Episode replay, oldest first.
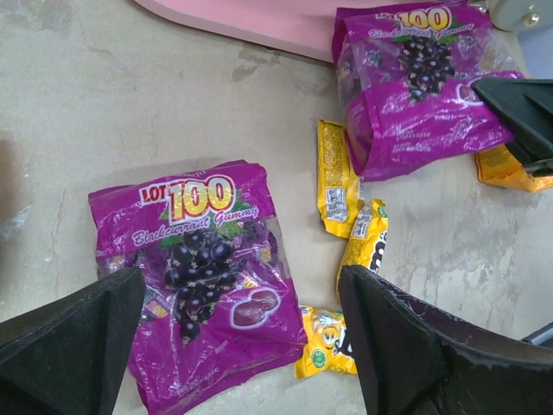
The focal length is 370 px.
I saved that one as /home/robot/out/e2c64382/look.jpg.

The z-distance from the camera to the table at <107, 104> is 304 millimeters.
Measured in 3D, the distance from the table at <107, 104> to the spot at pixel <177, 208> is 124 millimeters.
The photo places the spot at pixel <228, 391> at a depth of 306 millimeters.
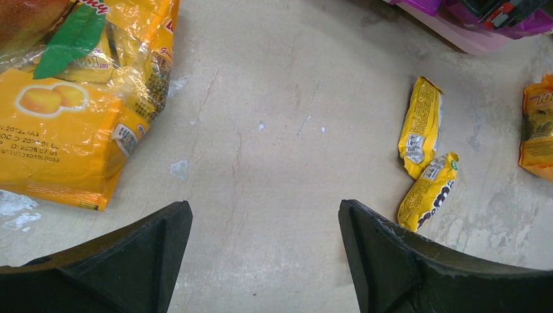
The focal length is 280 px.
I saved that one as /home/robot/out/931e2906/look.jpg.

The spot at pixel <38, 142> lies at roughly 154 millimeters from the camera.
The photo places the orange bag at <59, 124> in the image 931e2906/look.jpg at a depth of 158 millimeters.
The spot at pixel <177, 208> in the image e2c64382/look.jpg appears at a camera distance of 256 millimeters.
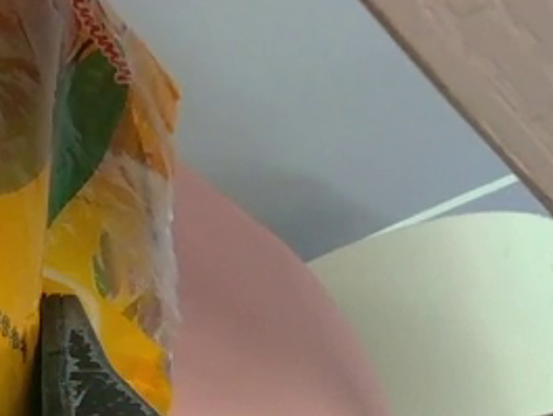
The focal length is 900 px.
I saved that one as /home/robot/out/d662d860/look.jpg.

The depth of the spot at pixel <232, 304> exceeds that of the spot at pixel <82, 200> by 167 millimeters.
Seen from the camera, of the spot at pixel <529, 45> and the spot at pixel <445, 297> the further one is the spot at pixel <445, 297>.
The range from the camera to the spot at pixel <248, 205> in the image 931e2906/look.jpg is 262 millimeters.
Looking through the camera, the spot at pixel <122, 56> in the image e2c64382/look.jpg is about 319 millimeters away.
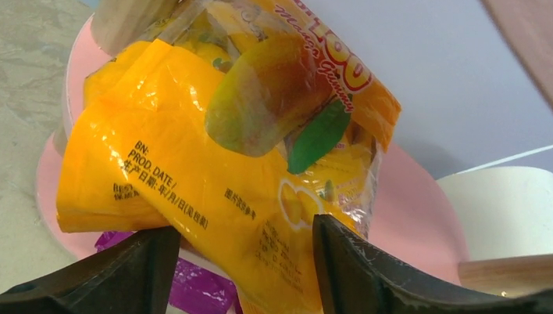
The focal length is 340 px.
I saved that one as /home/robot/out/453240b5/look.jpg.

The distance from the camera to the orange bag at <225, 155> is 111 millimeters.
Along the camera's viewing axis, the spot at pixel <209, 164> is 106 millimeters out.
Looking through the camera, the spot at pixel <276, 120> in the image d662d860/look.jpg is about 670 millimeters away.
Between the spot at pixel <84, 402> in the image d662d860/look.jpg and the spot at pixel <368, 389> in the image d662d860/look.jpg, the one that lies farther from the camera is the spot at pixel <368, 389> in the image d662d860/look.jpg.
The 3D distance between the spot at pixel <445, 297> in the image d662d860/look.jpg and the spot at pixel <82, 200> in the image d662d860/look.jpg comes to 441 millimeters.
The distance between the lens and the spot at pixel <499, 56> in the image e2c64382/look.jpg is 326 millimeters.
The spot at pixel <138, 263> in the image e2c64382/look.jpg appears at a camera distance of 240 millimeters.
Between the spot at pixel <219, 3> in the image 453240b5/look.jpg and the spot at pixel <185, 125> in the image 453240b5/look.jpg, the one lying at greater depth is the spot at pixel <219, 3> in the image 453240b5/look.jpg.
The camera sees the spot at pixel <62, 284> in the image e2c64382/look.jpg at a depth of 263 millimeters.
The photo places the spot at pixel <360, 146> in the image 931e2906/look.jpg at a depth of 322 millimeters.
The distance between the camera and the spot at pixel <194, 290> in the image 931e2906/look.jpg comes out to 238 millimeters.
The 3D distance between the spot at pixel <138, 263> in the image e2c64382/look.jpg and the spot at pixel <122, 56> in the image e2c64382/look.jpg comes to 191 millimeters.
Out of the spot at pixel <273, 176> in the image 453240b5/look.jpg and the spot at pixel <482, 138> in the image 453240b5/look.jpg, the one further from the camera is the spot at pixel <482, 138> in the image 453240b5/look.jpg.
